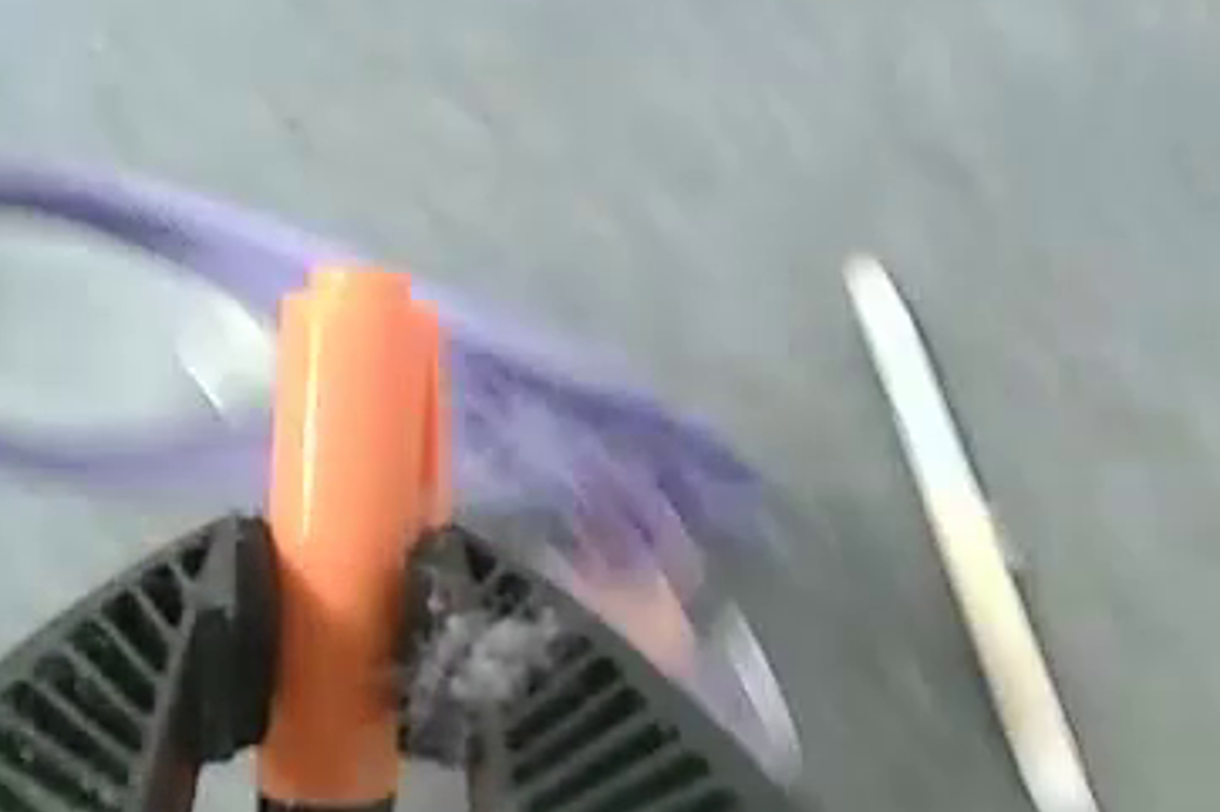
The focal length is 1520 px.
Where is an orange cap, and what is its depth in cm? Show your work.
Location: (352, 432)
Edges: (348, 805), (363, 272)
Apparent size = sqrt((363 - 348)^2 + (805 - 272)^2) = 533 px
Actual size: about 4.5 cm
Distance = focal length * actual size / apparent size = 1520 * 4.5 / 533 = 12.8 cm
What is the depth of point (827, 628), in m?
0.358
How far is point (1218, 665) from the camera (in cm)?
33.3
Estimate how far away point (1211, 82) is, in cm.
43.3
